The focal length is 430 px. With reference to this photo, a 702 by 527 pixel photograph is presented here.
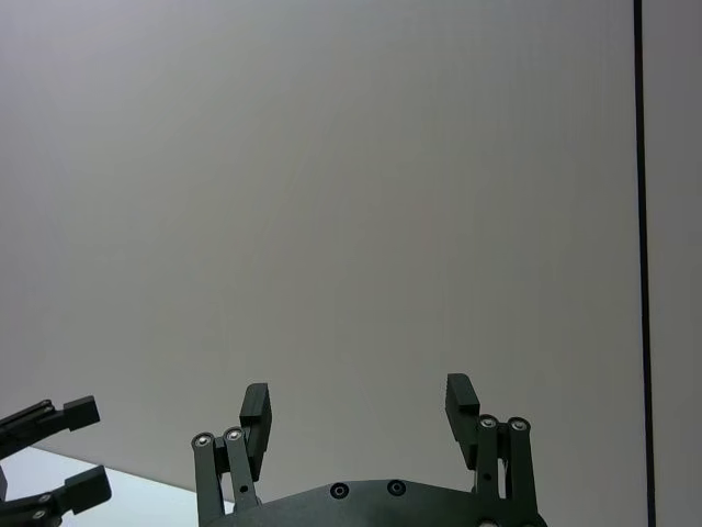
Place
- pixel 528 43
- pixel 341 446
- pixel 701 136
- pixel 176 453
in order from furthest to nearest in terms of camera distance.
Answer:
pixel 176 453, pixel 341 446, pixel 528 43, pixel 701 136

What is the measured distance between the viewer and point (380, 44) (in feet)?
1.087

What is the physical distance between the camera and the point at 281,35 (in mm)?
371

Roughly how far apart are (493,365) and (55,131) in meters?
0.571

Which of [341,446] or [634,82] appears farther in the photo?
[341,446]

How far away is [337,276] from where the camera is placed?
379 mm

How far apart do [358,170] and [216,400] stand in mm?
295

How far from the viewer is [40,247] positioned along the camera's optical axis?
585mm

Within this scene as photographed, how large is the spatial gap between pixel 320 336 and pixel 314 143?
0.564ft

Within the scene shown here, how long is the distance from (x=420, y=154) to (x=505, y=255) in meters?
0.098

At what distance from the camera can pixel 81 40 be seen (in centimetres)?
48.9

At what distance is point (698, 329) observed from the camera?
10.45 inches

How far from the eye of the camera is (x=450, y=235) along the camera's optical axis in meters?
0.328

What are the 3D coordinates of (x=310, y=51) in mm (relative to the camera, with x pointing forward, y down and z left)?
(360, -178, 31)

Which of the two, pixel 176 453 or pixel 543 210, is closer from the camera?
pixel 543 210

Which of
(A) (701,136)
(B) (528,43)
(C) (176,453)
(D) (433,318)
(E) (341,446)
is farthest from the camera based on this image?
(C) (176,453)

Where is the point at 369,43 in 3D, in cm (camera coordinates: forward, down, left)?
(33.5, -17.2, -1.6)

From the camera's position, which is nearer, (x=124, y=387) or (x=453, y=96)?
(x=453, y=96)

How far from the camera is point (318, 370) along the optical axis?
1.323 feet

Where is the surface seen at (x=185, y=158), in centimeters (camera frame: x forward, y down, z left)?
(44.2, -10.8, 16.7)

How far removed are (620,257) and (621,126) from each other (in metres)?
0.083

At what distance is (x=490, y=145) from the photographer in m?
0.305

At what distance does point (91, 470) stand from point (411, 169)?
28.5 cm
